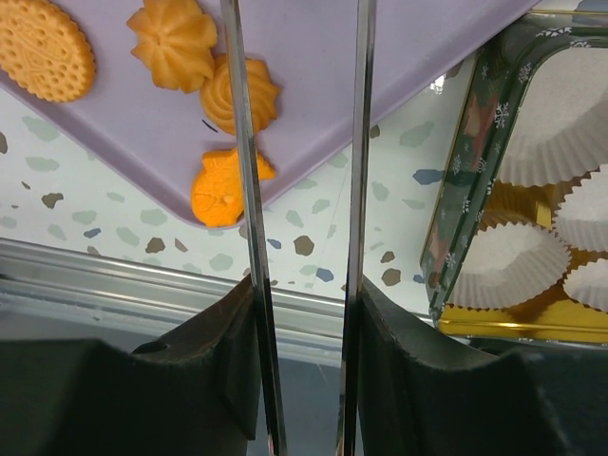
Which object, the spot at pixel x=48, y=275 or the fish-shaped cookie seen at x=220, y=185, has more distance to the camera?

the spot at pixel x=48, y=275

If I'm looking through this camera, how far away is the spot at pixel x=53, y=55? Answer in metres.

about 0.177 metres

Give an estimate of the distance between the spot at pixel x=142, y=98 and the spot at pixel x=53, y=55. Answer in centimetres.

about 4.1 centimetres

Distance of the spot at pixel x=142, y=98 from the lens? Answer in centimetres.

about 19.9 centimetres

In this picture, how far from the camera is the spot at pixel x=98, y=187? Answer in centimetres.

about 24.4 centimetres

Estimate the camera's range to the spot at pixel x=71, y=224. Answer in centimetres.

about 26.7 centimetres

